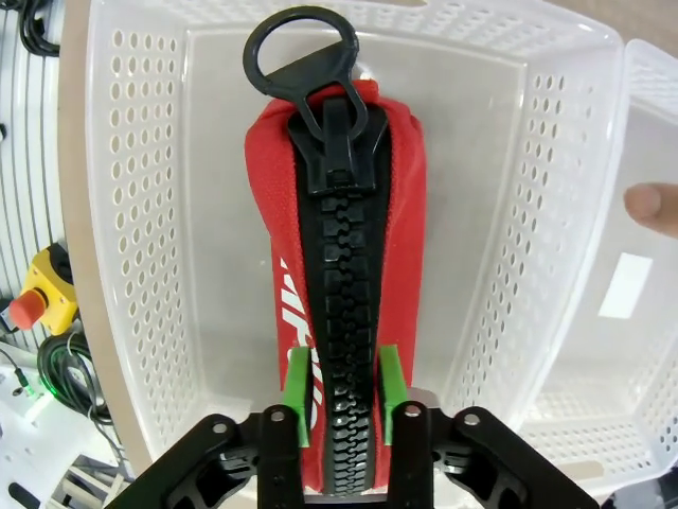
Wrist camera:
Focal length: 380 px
i need the depth for the black zip @ (341, 276)
Answer: Depth: 107 millimeters.
So how far is the black zip @ (341, 276) from the surface at (65, 384)?
Answer: Around 554 millimeters, point to point.
From this vantage point, how far off is the surface at (591, 391)?
Answer: 261 millimeters or so.
What's the depth of the surface at (30, 291) in this frame?
Answer: The depth is 329 millimeters.
